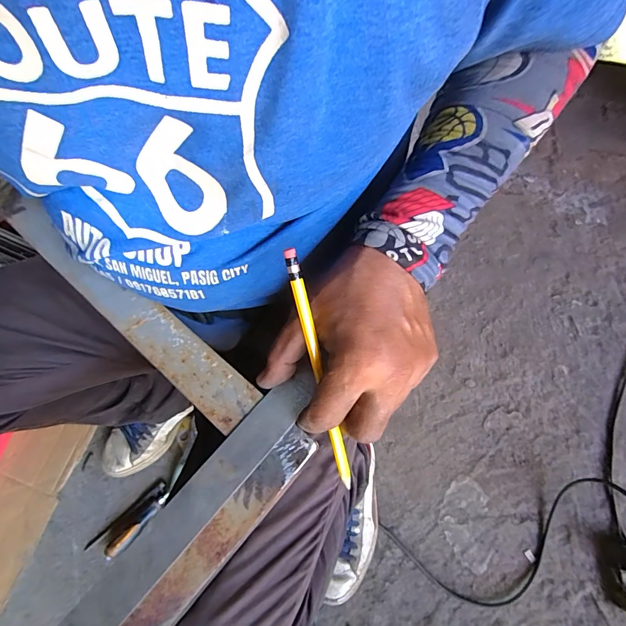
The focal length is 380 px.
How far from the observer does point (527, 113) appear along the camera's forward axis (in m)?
0.25

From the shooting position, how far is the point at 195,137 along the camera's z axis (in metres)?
0.18

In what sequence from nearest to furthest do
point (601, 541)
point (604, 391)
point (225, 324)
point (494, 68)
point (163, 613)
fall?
point (163, 613), point (494, 68), point (225, 324), point (601, 541), point (604, 391)

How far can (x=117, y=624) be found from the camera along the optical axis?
0.23m

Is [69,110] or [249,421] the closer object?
[69,110]

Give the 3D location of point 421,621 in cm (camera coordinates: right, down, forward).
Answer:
(16.8, 48.0, 59.8)

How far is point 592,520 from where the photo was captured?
63.2cm

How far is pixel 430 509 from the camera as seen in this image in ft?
2.16

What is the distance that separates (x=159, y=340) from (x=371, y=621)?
23.50 inches

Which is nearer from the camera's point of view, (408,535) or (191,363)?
(191,363)

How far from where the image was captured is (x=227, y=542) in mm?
239

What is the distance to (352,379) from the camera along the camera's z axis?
21.8 cm

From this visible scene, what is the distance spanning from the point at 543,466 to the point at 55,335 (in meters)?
0.77

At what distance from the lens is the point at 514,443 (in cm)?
68.9

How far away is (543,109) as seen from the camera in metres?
0.25

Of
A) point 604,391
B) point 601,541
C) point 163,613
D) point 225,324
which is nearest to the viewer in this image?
point 163,613

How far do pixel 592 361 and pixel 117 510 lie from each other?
3.028 feet

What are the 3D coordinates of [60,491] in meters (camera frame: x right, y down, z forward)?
(-0.466, 0.329, 0.708)

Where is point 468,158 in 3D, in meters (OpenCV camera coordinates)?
(0.102, -0.101, 0.250)

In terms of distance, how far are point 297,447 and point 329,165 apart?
17.9cm

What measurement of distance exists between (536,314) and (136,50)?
0.83 meters

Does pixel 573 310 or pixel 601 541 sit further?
pixel 573 310

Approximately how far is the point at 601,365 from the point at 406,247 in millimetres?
707
